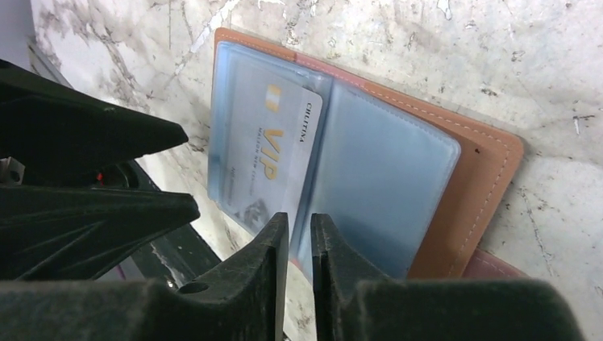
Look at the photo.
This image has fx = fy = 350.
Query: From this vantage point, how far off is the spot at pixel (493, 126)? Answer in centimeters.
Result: roughly 10.7cm
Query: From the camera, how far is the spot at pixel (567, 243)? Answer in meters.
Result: roughly 0.098m
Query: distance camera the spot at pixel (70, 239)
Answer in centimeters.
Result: roughly 13.8cm
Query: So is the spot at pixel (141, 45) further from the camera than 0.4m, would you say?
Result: no
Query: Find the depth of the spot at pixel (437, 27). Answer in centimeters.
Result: roughly 11.3cm
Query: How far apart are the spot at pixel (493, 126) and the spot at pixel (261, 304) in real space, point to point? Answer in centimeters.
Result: roughly 8.7cm
